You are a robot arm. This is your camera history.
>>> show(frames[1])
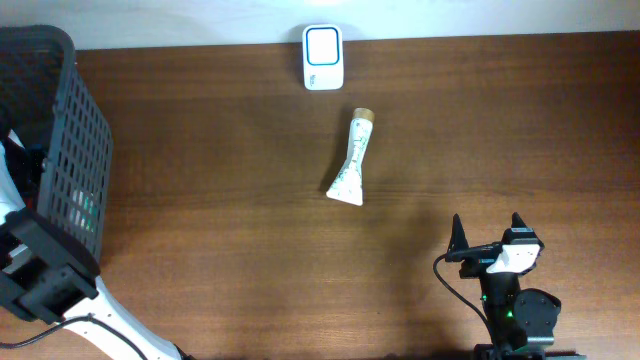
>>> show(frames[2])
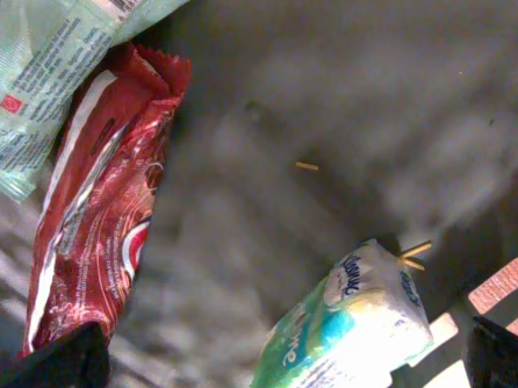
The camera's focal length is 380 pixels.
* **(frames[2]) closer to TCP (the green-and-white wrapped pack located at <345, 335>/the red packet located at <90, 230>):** The green-and-white wrapped pack.
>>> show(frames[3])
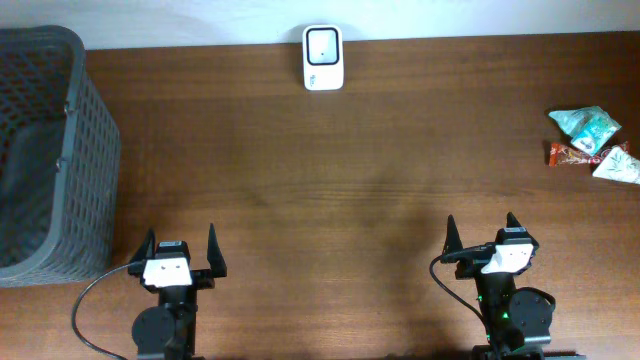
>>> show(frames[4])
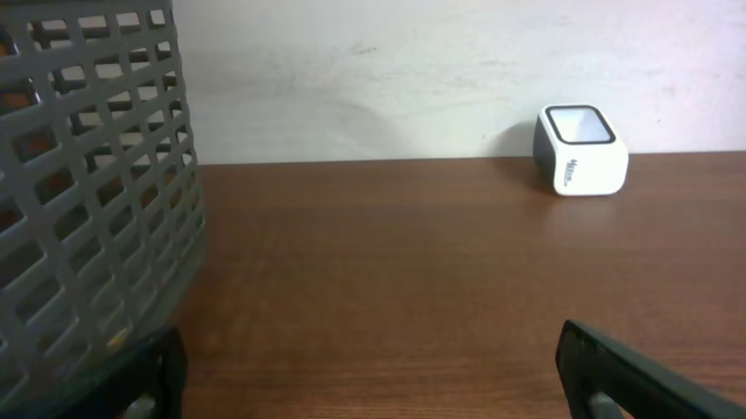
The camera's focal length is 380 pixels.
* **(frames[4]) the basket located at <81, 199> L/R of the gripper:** Left.
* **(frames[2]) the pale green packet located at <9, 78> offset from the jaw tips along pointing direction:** 2.1 in.
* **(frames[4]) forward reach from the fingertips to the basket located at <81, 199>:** 4.8 in.
